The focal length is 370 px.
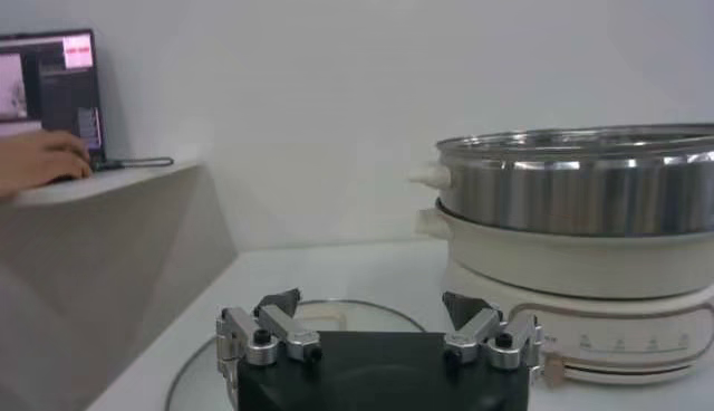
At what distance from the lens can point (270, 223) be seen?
2.551 feet

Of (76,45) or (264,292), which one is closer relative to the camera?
(264,292)

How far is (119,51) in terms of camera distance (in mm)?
734

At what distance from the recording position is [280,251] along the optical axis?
0.762 meters

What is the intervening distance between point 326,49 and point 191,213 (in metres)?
0.438

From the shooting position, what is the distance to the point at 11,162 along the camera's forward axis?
1.498 feet

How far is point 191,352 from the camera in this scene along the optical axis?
1.456 ft

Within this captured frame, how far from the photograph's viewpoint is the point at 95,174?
577mm

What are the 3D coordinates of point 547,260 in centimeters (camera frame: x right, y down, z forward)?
(16.8, 4.3, 32.4)

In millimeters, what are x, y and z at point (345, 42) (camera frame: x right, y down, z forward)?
(-23, -320, 698)

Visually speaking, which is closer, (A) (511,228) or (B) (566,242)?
(B) (566,242)

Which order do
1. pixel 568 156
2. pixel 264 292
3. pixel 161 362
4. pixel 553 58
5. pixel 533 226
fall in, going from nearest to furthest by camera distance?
pixel 568 156 < pixel 533 226 < pixel 161 362 < pixel 264 292 < pixel 553 58

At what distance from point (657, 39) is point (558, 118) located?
21.1 cm

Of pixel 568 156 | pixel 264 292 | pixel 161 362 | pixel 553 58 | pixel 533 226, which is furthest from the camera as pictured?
pixel 553 58

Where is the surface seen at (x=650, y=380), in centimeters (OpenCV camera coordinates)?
(26.2, 15.0, 32.6)

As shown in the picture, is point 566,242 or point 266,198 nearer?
point 566,242

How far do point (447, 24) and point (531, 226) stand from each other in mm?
508

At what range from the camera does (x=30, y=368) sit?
0.880 metres

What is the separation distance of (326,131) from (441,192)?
0.370 metres

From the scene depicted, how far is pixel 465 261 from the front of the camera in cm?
39.9

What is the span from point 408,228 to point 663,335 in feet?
1.574

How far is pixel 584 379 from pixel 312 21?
69.1cm

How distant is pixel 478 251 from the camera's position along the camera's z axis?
1.232 feet
